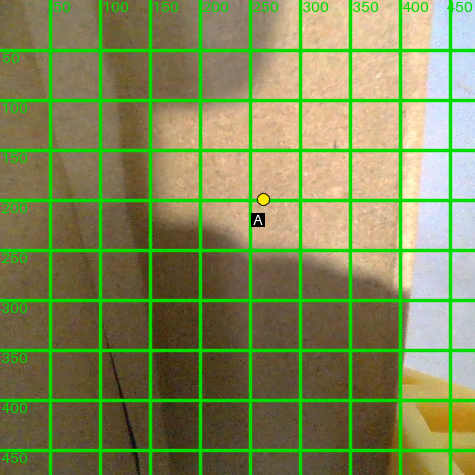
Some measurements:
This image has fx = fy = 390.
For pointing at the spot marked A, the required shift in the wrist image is up.
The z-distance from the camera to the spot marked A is 57 mm.
